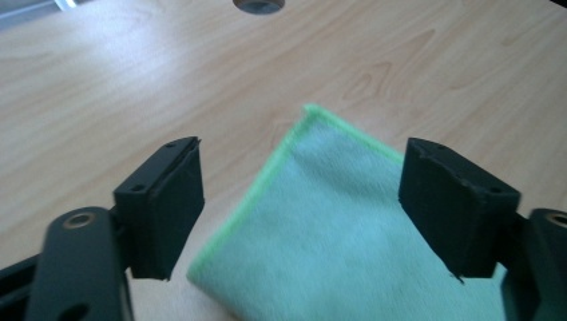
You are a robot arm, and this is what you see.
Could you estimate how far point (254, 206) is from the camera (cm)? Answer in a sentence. The estimated depth of point (254, 206) from the camera is 16.5 centimeters.
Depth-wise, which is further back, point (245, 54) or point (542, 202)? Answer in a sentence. Comparing point (245, 54) with point (542, 202), the object at greater depth is point (245, 54).
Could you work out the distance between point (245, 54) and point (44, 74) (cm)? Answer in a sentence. Point (44, 74) lies at a distance from point (245, 54) of about 14.4 centimeters.
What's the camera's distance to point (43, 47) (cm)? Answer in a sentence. Point (43, 47) appears at a camera distance of 21.8 centimeters.
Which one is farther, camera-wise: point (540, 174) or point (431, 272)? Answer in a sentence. Seen from the camera, of point (540, 174) and point (431, 272) the further one is point (540, 174).
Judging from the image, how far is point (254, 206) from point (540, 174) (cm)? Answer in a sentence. Point (254, 206) and point (540, 174) sit about 19.1 centimeters from each other.
